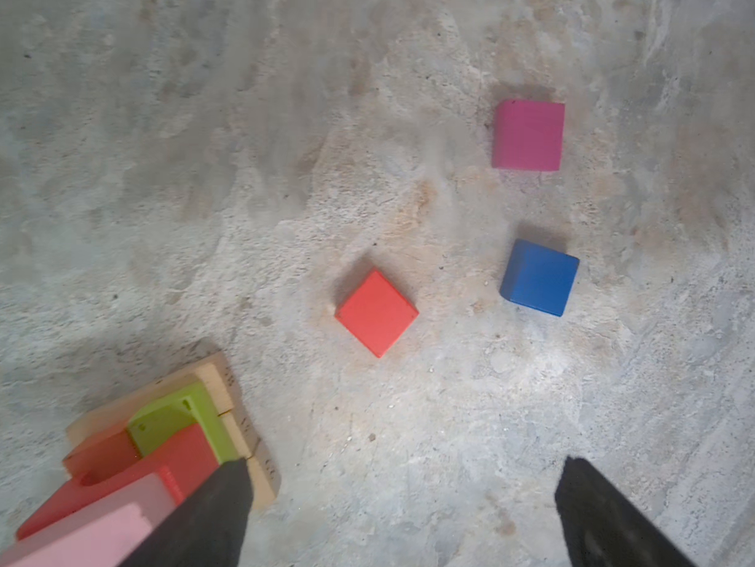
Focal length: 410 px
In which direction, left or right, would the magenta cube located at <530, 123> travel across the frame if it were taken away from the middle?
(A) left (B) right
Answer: (B) right
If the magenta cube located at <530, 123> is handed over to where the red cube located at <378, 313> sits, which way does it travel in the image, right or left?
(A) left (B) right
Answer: (A) left
